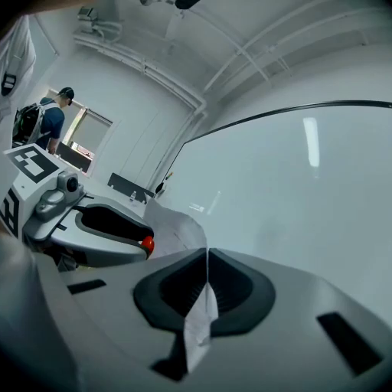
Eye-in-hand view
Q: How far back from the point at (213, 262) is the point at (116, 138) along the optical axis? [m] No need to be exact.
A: 1.3
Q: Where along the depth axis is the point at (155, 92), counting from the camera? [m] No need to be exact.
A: 1.4
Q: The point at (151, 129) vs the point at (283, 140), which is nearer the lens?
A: point at (283, 140)
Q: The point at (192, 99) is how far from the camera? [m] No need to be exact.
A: 1.4
